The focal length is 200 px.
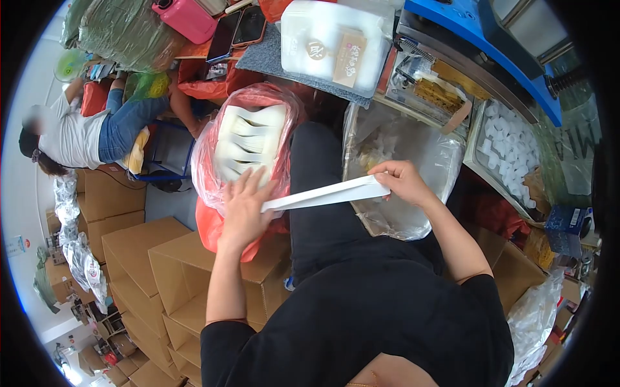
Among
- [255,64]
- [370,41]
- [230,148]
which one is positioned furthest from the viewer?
[230,148]

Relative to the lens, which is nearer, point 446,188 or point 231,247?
point 231,247

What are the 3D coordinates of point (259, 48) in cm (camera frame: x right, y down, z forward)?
(-10.2, -31.4, 35.1)

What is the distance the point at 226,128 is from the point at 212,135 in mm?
49

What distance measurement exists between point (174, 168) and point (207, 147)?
1.01 meters

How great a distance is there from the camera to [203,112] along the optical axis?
3.758 ft

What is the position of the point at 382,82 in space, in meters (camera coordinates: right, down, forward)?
(0.148, -0.206, 0.320)

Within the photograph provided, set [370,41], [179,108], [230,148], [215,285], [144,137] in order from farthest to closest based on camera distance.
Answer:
1. [179,108]
2. [144,137]
3. [230,148]
4. [215,285]
5. [370,41]

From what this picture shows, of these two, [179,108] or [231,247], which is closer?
[231,247]

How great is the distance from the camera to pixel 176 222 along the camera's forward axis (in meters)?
1.25

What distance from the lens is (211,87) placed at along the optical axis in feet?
2.11

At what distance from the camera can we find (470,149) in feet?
0.88

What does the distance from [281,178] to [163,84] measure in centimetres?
55.4

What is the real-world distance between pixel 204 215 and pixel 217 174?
0.458ft

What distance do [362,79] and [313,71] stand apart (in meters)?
0.09

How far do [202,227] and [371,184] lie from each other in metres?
0.46

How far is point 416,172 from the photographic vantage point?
314mm

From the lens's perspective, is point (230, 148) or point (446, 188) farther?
point (230, 148)

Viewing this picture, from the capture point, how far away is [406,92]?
306mm

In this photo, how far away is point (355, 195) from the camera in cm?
37.5

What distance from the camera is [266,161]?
492mm

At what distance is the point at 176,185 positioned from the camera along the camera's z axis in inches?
42.82

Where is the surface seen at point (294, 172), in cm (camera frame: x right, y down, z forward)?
(-2.2, -3.9, 43.2)
